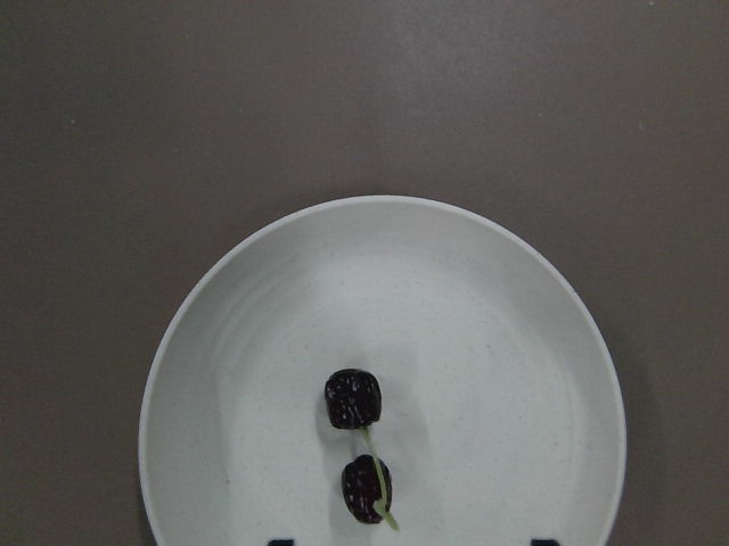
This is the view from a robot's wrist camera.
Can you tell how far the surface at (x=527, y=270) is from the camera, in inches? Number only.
9.1
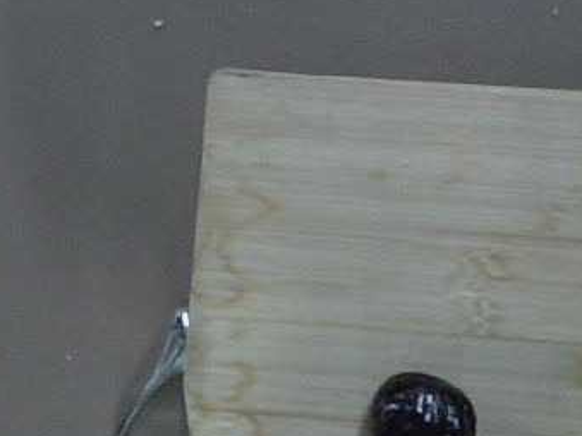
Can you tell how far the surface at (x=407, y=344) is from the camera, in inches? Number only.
7.8
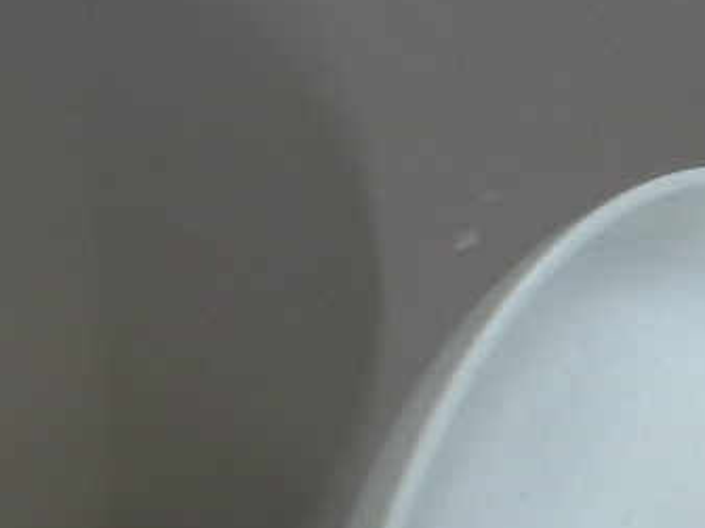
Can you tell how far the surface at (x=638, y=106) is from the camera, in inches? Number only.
15.3
